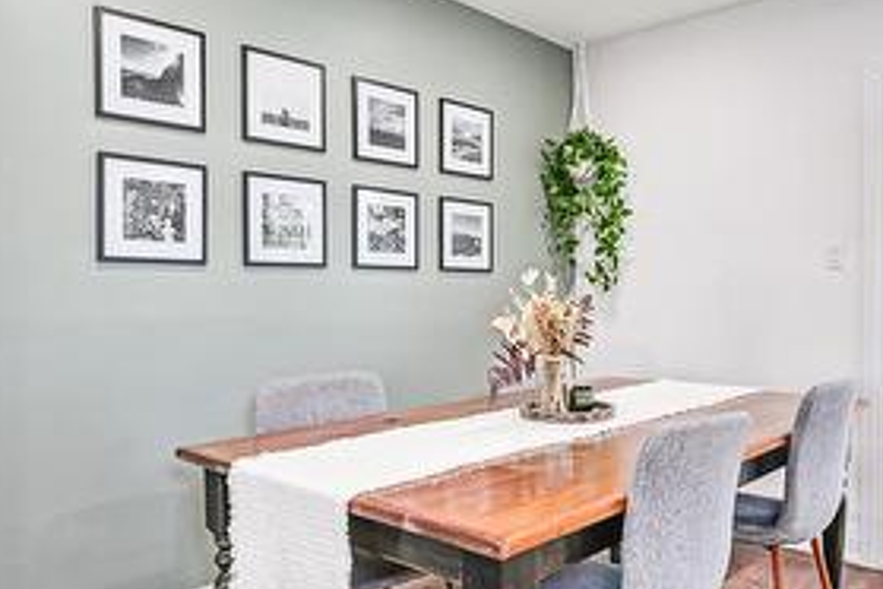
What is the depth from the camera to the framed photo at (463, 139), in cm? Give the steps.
Edge pixels: (466, 102), (466, 177)
Real size parallel to the image plane ≈ 35.7 cm
Apparent size = 177 - 102 = 75 px
Focal length ≈ 760 px
Depth = focal length * real size / apparent size = 760 * 35.7 / 75 = 361.8 cm
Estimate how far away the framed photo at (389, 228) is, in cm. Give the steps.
Edge pixels: (385, 188), (385, 269)
Real size parallel to the image plane ≈ 34.7 cm
Apparent size = 269 - 188 = 81 px
Depth = focal length * real size / apparent size = 760 * 34.7 / 81 = 325.6 cm
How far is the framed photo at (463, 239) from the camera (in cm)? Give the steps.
Edge pixels: (466, 199), (466, 272)
Real size parallel to the image plane ≈ 35.1 cm
Apparent size = 272 - 199 = 73 px
Depth = focal length * real size / apparent size = 760 * 35.1 / 73 = 365.4 cm
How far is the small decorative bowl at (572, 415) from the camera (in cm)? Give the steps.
Edge pixels: (521, 415), (614, 412)
Real size parallel to the image plane ≈ 28.8 cm
Apparent size = sqrt((614 - 521)^2 + (415 - 412)^2) = 93 px
Depth = focal length * real size / apparent size = 760 * 28.8 / 93 = 235.4 cm
